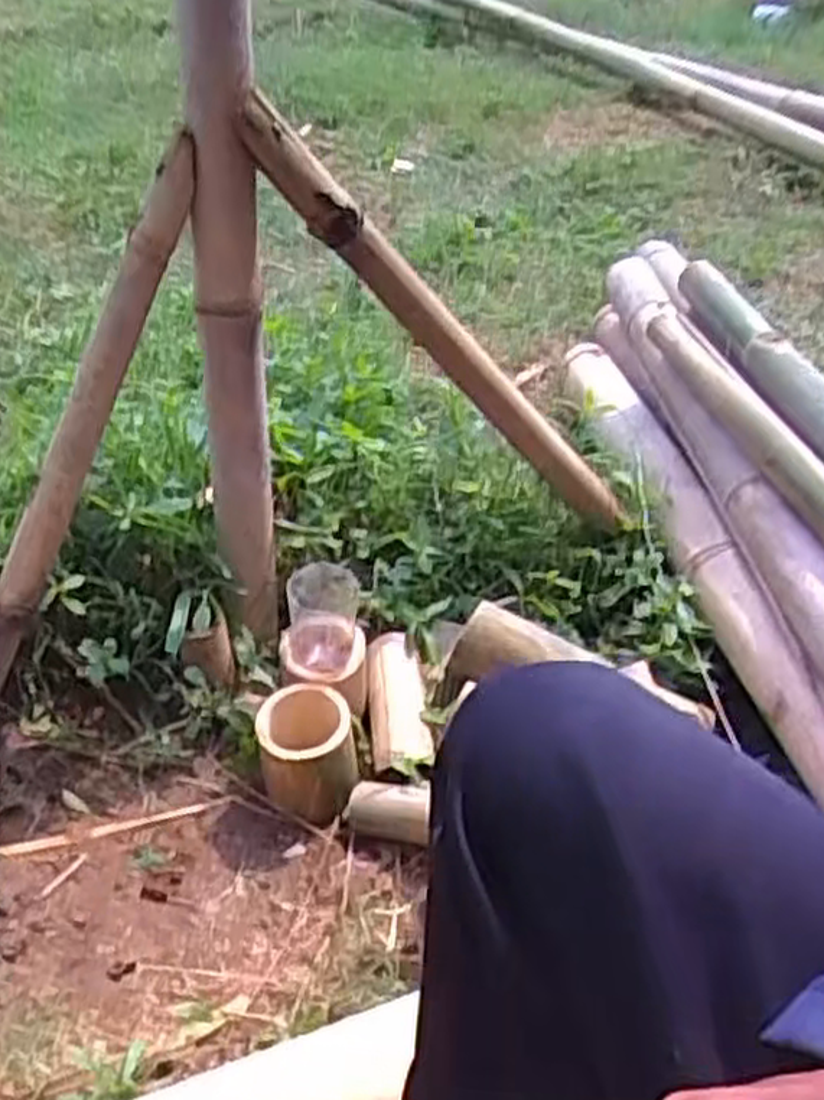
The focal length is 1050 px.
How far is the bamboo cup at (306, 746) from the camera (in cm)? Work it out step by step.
Edges: (306, 683), (306, 823)
Actual span: about 12.4 cm
Apparent span = 823 - 683 = 140 px
Depth = focal length * actual span / apparent span = 1050 * 12.4 / 140 = 93.0 cm
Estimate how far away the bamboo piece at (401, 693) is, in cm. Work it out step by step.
Edges: (393, 632), (404, 768)
Actual span: about 12.8 cm
Apparent span = sqrt((404 - 393)^2 + (768 - 632)^2) = 136 px
Depth = focal length * actual span / apparent span = 1050 * 12.8 / 136 = 98.8 cm
